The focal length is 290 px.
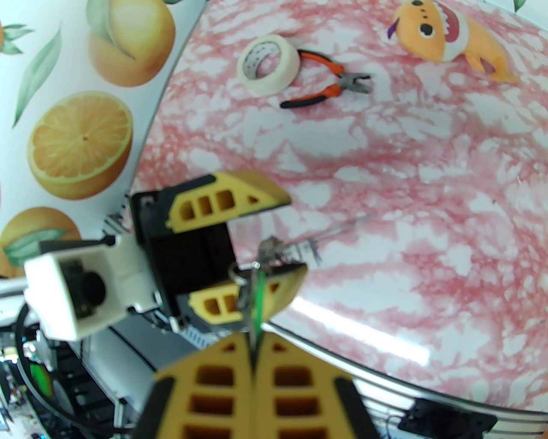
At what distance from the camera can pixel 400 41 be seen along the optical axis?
0.332 meters

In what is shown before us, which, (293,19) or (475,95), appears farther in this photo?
(293,19)

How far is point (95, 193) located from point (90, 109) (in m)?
0.221

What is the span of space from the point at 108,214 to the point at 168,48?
0.493m

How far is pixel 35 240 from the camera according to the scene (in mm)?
536

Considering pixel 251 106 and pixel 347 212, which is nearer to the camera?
pixel 347 212

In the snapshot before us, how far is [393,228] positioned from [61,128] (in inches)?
27.38

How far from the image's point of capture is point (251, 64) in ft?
1.604

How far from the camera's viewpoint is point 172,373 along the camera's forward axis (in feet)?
0.200

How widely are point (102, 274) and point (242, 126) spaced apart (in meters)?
0.428

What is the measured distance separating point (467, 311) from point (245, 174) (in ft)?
1.229

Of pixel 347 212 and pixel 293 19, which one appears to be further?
pixel 293 19

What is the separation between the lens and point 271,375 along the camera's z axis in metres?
0.062

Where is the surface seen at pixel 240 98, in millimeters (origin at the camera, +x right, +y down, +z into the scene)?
(-32, -208, 521)

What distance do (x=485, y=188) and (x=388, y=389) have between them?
33.3cm

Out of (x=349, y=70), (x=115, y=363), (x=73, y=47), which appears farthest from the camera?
(x=115, y=363)

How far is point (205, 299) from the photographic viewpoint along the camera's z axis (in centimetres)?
15.2

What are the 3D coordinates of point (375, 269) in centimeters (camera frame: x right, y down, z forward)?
(16.8, 8.8, 37.4)

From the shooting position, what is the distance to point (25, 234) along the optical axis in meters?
0.508

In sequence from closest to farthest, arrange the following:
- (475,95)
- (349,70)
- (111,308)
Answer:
(111,308)
(475,95)
(349,70)

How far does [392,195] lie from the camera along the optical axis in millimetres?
373

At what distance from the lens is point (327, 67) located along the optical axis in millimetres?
438

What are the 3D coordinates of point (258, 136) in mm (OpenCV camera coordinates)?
(3, -123, 491)
